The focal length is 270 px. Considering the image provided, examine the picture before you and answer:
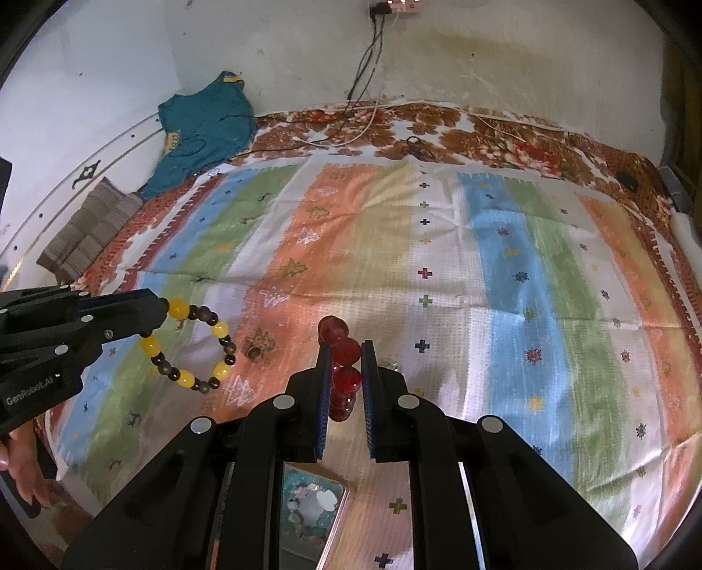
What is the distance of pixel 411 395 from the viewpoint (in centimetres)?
8.0

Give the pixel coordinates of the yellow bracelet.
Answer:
[191,346]

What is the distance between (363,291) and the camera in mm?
334

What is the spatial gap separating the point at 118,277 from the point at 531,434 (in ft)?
2.482

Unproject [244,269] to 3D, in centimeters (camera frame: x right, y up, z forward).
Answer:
(-16.4, 2.7, 39.5)

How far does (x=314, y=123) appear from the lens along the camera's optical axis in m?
0.777

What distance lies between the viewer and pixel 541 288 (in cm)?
31.0

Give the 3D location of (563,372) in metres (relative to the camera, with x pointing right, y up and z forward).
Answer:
(0.252, -0.101, 0.235)

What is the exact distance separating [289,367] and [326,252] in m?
0.185

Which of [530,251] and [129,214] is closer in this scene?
[530,251]

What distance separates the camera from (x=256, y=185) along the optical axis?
57.8cm

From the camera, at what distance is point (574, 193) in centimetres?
47.4

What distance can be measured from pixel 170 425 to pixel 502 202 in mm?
643

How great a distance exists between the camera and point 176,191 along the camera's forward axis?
650mm

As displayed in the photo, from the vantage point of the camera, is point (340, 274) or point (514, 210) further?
point (514, 210)

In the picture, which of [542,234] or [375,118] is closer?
[542,234]

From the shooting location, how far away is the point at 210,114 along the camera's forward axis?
760 millimetres

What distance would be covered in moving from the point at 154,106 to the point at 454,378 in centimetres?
135.9
